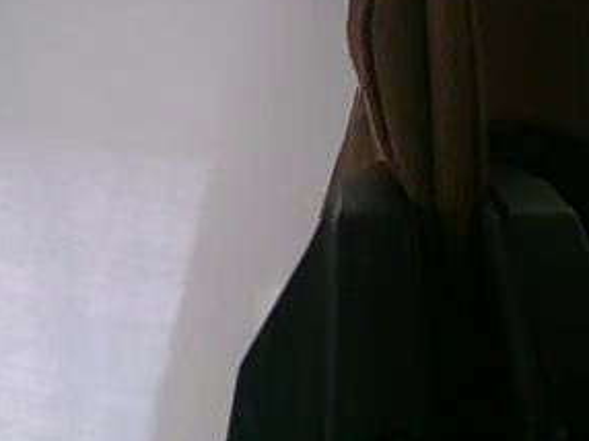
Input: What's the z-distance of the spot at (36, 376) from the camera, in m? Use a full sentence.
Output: The range from the camera to the spot at (36, 376) is 0.859 m.
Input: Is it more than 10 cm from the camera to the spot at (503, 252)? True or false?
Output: False
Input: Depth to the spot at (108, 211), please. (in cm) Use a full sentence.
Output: From the lens, the spot at (108, 211) is about 90.6 cm away.
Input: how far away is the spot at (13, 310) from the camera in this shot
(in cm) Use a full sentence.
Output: Relative to the camera, the spot at (13, 310) sits at a depth of 88.1 cm.
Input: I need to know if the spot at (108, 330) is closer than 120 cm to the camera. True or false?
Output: True
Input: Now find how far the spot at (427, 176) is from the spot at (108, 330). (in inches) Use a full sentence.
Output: As the crow flies, the spot at (108, 330) to the spot at (427, 176) is 32.4 in.
